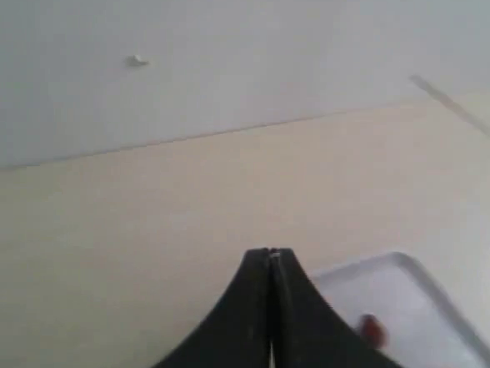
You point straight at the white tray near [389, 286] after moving 13 centimeters to the right and 20 centimeters down.
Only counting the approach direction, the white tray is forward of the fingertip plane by 27 centimeters.
